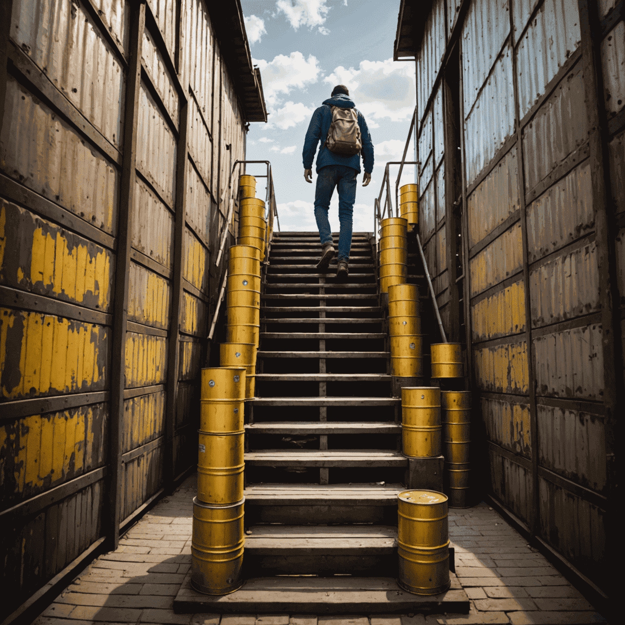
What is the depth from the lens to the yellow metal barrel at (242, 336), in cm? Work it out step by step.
Opposite edges: (226, 336), (259, 336)
True size across the line of sight ≈ 35.0 cm
Size in the image = 259 - 226 = 33 px
Focal length ≈ 440 px
Distance from the camera = focal length * true size / size in the image = 440 * 35.0 / 33 = 466.7 cm
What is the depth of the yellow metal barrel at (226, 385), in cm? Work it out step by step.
Opposite edges: (201, 383), (245, 383)
True size across the line of sight ≈ 28.6 cm
Size in the image = 245 - 201 = 44 px
Distance from the camera = focal length * true size / size in the image = 440 * 28.6 / 44 = 286.0 cm
